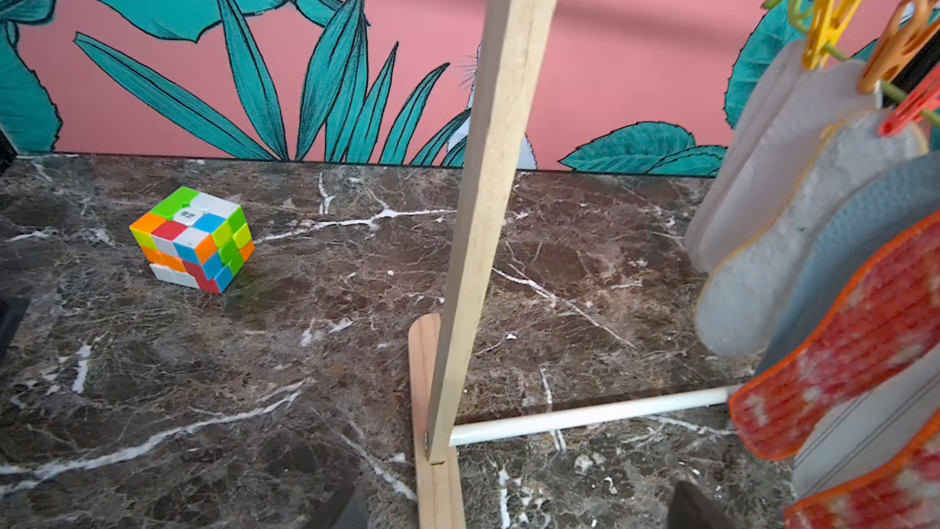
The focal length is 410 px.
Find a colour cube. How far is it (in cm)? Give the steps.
Position in the image: (193, 236)
Edges: (155, 274), (241, 208)
Span in pixels = √((241 − 155)² + (274 − 208)²) = 108 px
Physical span ≈ 8.7 cm
Depth = focal length × physical span ÷ span in pixels = 410 × 8.7 ÷ 108 = 33.0 cm
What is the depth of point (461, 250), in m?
0.164
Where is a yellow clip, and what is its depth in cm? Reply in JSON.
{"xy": [831, 21], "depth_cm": 26.4}
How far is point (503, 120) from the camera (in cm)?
12.2
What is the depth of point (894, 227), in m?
0.255
